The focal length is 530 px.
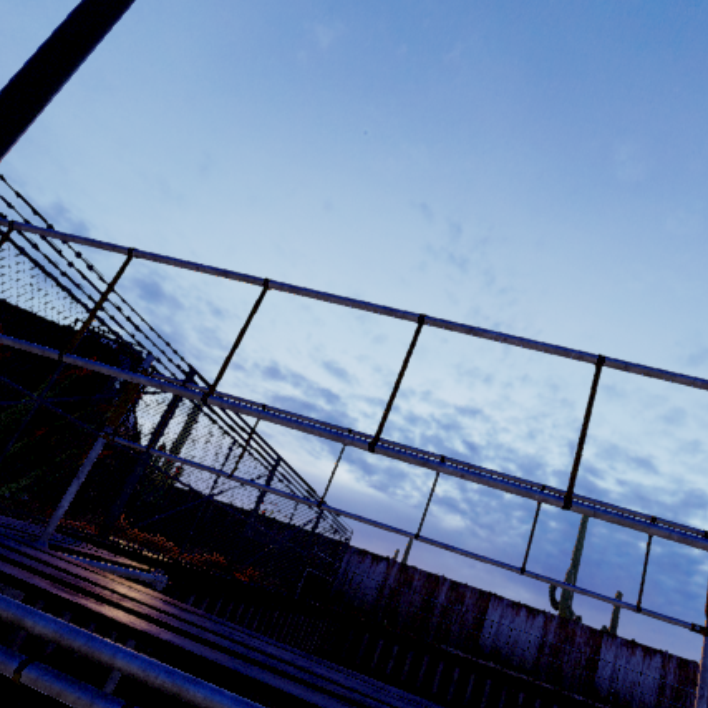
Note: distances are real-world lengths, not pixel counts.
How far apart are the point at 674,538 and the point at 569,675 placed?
19.2 meters

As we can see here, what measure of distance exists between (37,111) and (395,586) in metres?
17.5

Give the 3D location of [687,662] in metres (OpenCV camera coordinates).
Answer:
(11.18, 10.34, 15.56)

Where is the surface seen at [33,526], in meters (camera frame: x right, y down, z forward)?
(-2.83, 1.59, 4.96)

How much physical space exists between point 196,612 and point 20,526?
248cm

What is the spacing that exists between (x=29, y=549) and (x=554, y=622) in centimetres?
1881

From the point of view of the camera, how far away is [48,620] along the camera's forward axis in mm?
1599

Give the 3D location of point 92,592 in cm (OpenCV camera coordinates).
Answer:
(-102, 96, 213)

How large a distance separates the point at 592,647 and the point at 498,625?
3262 millimetres

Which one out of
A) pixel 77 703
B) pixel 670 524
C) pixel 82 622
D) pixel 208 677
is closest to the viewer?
pixel 77 703

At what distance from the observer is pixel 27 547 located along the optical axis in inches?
111

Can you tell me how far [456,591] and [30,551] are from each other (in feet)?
60.0

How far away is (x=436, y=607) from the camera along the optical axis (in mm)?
18138

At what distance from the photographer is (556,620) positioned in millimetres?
17068

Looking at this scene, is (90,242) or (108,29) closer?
(90,242)

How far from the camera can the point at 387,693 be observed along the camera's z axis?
2120 millimetres

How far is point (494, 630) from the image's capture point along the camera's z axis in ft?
56.9

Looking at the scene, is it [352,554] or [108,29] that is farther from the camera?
[352,554]

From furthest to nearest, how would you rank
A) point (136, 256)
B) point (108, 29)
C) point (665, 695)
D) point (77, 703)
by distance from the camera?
point (665, 695) → point (108, 29) → point (136, 256) → point (77, 703)

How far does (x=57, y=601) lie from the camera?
176 cm

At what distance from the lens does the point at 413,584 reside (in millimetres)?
18722

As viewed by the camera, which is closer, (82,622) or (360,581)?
(82,622)

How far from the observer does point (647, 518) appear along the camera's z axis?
2.70 meters
